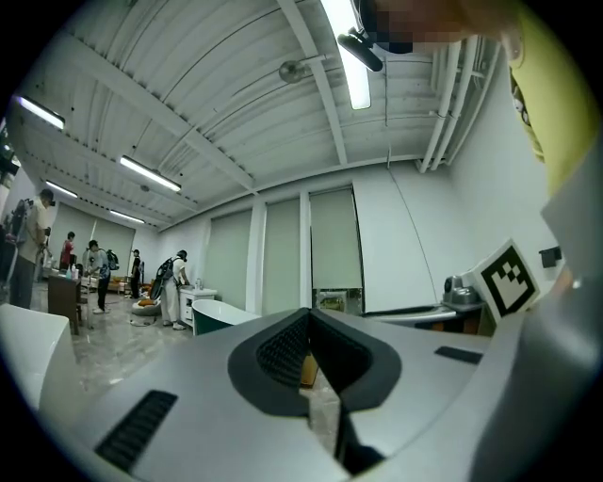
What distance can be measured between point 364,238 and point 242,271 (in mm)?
2149

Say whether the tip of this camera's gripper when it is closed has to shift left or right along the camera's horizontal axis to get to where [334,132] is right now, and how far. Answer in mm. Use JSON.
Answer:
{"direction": "right", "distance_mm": 347}

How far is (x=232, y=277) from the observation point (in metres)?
2.56

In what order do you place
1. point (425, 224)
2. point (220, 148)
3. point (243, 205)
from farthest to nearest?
point (243, 205)
point (220, 148)
point (425, 224)

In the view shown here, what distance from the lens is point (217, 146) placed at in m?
1.69

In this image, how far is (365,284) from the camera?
1.66 meters

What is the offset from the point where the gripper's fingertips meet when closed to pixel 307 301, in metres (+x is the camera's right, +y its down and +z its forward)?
(0.036, 0.817, 1.800)

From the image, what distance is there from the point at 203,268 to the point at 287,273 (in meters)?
2.24

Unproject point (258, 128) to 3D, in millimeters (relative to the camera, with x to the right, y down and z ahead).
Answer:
(-591, -1442, 1516)

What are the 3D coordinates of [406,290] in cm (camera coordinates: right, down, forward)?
(123.5, 61.3, 146.1)

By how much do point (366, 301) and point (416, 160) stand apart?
2218mm

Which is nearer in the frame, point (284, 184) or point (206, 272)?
point (284, 184)

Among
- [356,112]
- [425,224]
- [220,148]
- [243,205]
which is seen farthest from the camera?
[243,205]

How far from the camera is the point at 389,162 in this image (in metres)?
1.92

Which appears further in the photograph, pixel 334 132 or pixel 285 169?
pixel 285 169

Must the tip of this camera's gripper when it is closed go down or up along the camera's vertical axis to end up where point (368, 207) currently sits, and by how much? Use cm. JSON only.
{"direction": "up", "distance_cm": 51.0}

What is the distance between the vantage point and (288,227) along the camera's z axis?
7.889 feet

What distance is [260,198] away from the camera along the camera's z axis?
2.63 metres

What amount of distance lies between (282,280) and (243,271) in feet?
2.75

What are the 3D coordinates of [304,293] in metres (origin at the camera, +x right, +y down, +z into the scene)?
(0.004, 0.746, 1.918)

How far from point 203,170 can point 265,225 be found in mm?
1528

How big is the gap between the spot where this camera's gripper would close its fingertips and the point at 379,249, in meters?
1.85

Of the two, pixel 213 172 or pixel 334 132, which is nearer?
pixel 334 132

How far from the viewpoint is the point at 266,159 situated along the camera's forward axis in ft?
6.79

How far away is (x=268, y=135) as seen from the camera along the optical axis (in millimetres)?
1632

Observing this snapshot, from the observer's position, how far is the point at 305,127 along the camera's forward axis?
1.55 meters

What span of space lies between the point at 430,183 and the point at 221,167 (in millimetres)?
3122
